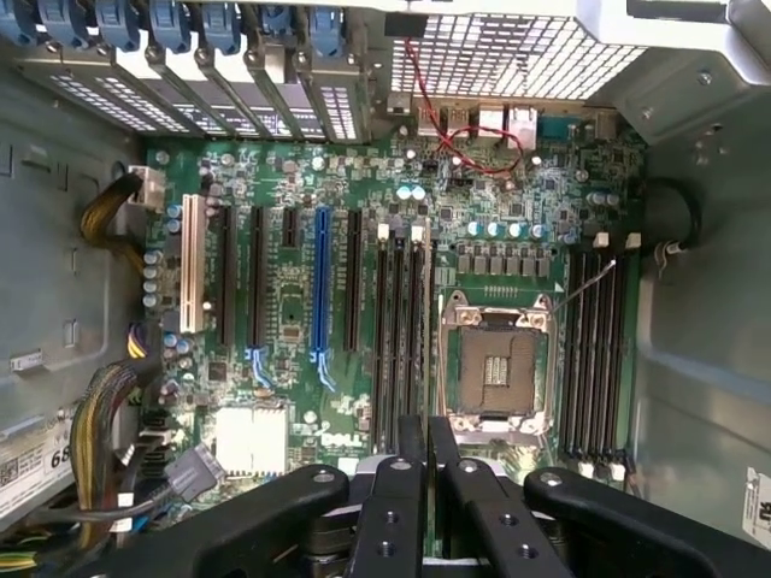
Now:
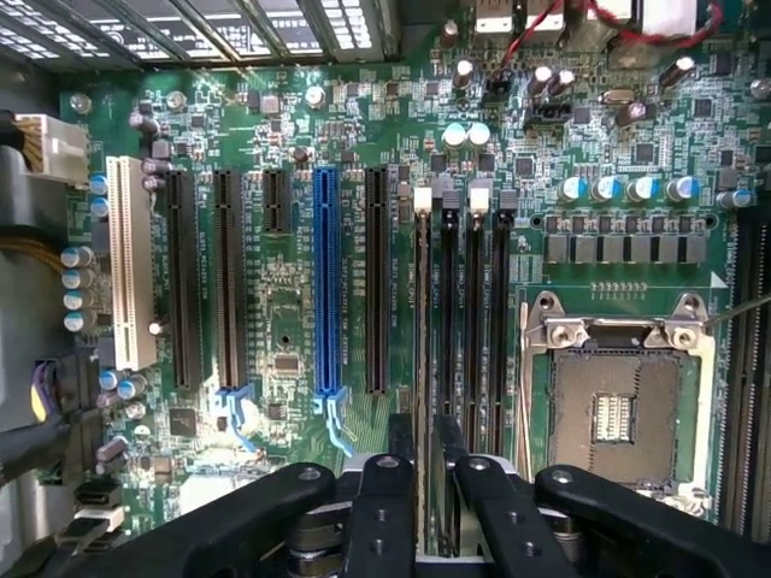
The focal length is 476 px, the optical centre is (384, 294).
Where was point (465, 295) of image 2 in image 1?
[408, 291]
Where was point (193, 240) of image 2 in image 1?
[234, 250]
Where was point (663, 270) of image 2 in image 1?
[527, 280]
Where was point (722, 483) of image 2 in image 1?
[562, 411]
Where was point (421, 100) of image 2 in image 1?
[384, 169]
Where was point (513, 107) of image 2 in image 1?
[440, 177]
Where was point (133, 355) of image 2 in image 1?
[191, 323]
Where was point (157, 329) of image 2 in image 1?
[208, 306]
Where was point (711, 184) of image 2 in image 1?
[554, 230]
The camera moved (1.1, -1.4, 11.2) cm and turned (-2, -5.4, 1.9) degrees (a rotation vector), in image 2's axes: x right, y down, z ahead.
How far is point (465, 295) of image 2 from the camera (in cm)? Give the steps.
Same point in image 1: (408, 291)
Lens distortion: small
Without the rotation = (408, 291) rotated by (2, 5.4, -1.9) degrees = (453, 273)
Disparity in y = 273 − 295 = -22 px
Pixels from centre = 273 − 294 = -21 px
Depth = (focal length × move down − pixels from centre × move ahead) ÷ disparity = (476 × (-1.4) − (-21) × 11.2) ÷ (-22) = (-666.4 − (-235.2)) ÷ (-22) = -431.2 ÷ (-22) = 19.6 cm
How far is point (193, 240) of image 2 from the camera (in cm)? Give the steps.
Same point in image 1: (234, 250)
Lens distortion: small
Without the rotation = (234, 250) rotated by (2, 5.4, -1.9) degrees = (280, 239)
Disparity in x = 280 − 193 = 87 px
Pixels from centre = 280 − 384 = -104 px
Depth = (focal length × move right − pixels from centre × move ahead) ÷ disparity = (476 × 1.1 − (-104) × 11.2) ÷ 87 = (523.6 − (-1164.8)) ÷ 87 = 1688.4 ÷ 87 = 19.4 cm
